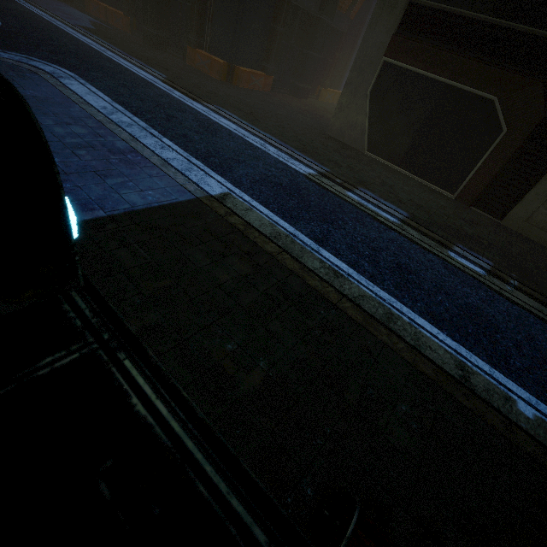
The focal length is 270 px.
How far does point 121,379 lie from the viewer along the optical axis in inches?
22.4

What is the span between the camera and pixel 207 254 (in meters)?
4.05

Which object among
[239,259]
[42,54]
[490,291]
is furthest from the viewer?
[42,54]

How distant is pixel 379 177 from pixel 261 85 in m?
11.2

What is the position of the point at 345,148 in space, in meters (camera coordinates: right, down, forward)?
(3.11, -5.39, 11.78)

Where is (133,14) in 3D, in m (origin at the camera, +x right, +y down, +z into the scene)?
(-9.08, -16.79, 17.77)

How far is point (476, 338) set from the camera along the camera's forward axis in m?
4.47

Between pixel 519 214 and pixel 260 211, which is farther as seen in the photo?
pixel 519 214

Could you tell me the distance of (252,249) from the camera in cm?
448

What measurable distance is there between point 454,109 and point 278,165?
23.7 feet

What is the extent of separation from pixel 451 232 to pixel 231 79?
14346mm

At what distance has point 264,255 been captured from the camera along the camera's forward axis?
4.44m

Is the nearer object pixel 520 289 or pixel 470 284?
pixel 470 284

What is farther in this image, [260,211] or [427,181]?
[427,181]

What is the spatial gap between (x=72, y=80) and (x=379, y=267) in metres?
10.1

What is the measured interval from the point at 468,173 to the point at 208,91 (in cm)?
1130

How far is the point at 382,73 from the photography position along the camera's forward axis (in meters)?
10.8

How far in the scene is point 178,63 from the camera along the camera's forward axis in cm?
1518

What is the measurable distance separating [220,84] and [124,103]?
330 inches

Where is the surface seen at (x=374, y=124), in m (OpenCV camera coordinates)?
(4.28, -6.31, 11.56)

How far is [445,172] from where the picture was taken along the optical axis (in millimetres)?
10625

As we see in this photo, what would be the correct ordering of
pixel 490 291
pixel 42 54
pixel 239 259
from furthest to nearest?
pixel 42 54 > pixel 490 291 > pixel 239 259

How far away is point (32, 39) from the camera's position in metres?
10.1
